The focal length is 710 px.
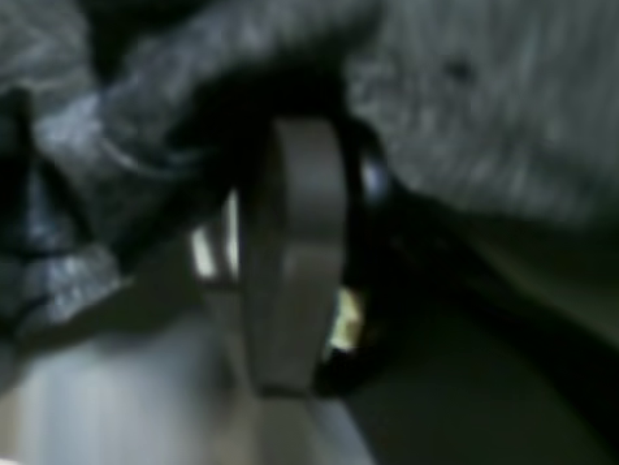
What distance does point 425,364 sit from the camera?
0.083 metres

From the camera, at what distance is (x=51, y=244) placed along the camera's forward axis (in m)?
0.104

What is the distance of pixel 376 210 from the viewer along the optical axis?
0.292ft

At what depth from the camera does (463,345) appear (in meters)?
0.076

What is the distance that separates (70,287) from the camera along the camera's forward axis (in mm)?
105

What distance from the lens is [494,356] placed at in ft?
0.238
